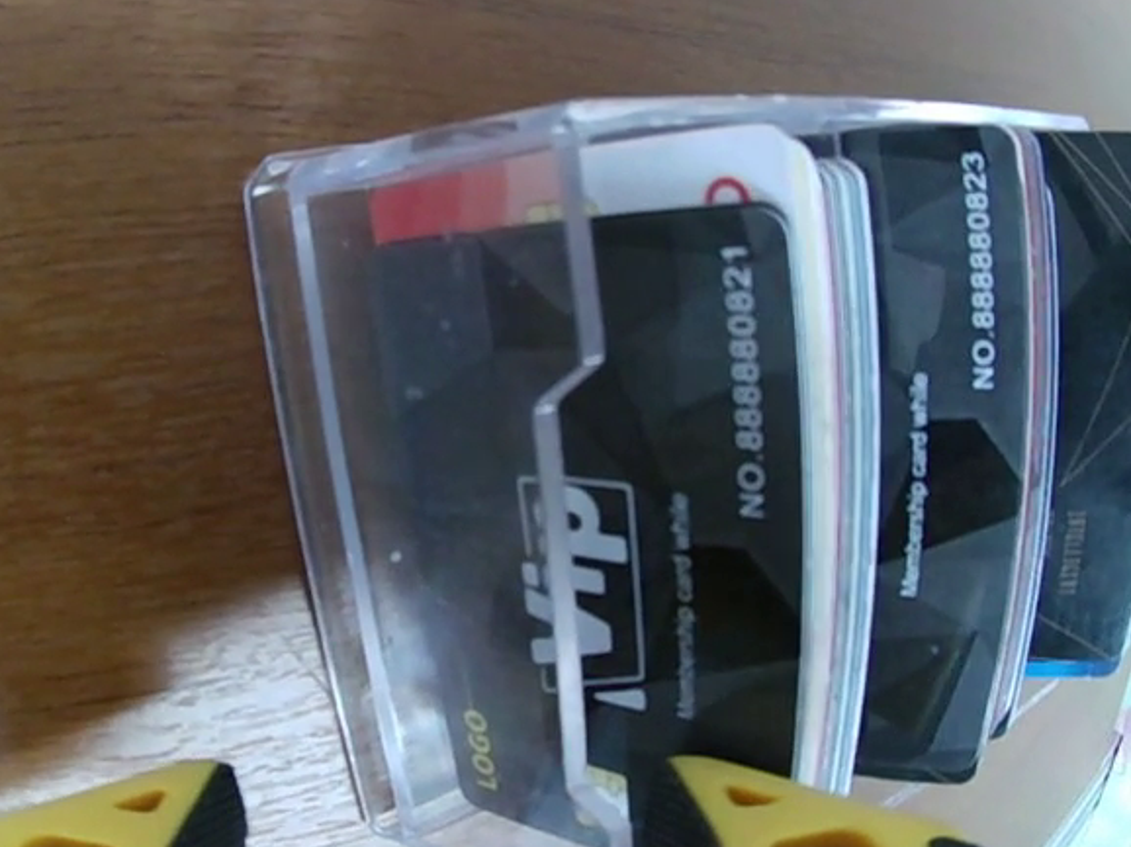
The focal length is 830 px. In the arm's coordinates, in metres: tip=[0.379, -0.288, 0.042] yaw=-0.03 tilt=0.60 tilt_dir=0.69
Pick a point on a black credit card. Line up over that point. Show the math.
Black credit card: pixel (1104, 177)
Going straight down, the gripper lands at: (404, 708)
Error right in the picture ≈ 0.082 m
Error up in the picture ≈ 0.078 m
Picture right, in the arm's axes = (cos(yaw), sin(yaw)) = (cos(-0.03), sin(-0.03)) = (1.000, -0.030)
Picture up, in the arm's axes = (-sin(yaw), cos(yaw)) = (0.030, 1.000)
Move = error right * picture right + error up * picture up = 0.082 * (1.000, -0.030) + 0.078 * (0.030, 1.000) = (0.084, 0.076) m
Target = tip + move = (0.379, -0.288) + (0.084, 0.076) = (0.463, -0.212) m
Distance to move = sqrt(0.084^2 + 0.076^2) = 0.113 m
Lined up already (within 0.02 m)? 0.113 >= 0.02, so no
